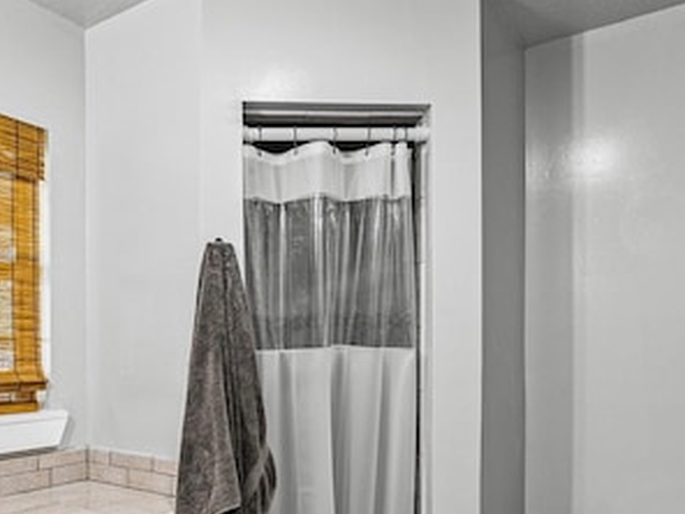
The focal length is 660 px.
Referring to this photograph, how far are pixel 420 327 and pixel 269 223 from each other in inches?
22.2

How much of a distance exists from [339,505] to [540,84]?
5.51ft

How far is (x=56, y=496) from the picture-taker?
5.96 ft

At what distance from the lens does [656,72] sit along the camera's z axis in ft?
8.22

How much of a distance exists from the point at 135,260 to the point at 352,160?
2.45 feet

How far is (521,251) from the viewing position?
252cm

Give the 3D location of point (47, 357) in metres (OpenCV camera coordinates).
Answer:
(-0.97, 0.33, 2.01)

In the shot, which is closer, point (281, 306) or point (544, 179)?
point (281, 306)

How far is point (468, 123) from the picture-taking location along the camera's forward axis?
83.5 inches

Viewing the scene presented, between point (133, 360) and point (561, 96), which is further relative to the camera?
point (561, 96)

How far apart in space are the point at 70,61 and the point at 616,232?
1.96 meters

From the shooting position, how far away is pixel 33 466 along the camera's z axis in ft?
6.14

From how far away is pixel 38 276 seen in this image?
2.04 m

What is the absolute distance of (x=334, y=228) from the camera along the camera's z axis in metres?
2.07

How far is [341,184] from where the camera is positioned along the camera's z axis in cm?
209

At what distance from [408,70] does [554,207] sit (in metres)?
0.81

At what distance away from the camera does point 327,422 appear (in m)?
1.97

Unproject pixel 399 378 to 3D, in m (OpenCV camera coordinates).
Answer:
(0.16, 0.38, 2.04)

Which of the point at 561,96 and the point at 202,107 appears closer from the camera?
the point at 202,107

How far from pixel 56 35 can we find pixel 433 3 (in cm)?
121

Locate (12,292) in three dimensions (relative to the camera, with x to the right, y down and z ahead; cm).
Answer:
(-104, 11, 194)
